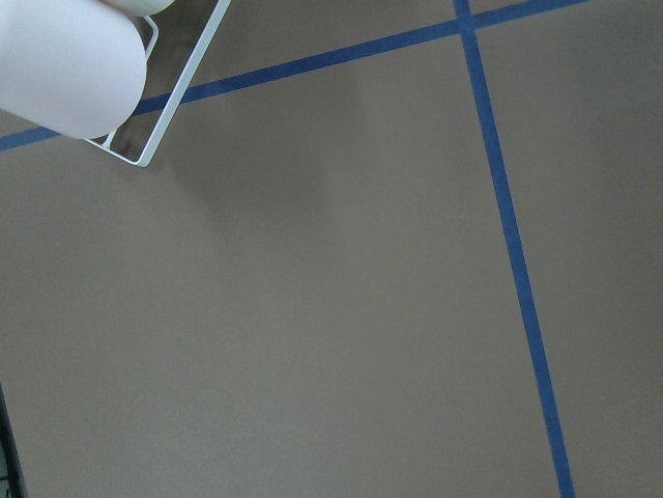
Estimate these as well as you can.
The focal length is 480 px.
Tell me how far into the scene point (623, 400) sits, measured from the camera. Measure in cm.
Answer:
33.5 centimeters
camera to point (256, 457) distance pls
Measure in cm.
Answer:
35.5 centimeters
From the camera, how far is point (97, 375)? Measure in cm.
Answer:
36.2 centimeters
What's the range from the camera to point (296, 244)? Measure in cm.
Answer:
34.8 centimeters
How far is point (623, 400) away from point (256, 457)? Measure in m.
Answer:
0.264 meters
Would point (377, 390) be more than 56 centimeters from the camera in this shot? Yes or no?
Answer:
no
